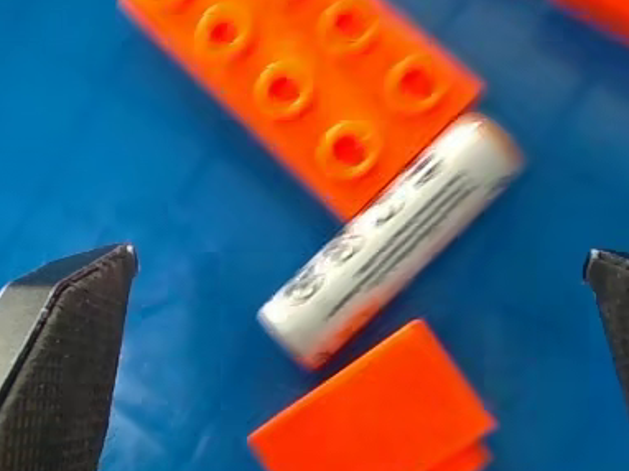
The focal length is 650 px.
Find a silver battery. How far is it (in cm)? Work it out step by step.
Pixel: (391, 239)
Edges: (281, 346), (503, 132)
Span in the image = √((503 − 281)² + (346 − 132)²) = 308 px
True span ≈ 5.3 cm
Depth = focal length × true span ÷ span in the image = 650 × 5.3 ÷ 308 = 11.2 cm
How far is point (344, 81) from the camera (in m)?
0.121
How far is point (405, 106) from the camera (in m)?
0.118
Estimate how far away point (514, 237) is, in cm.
12.2
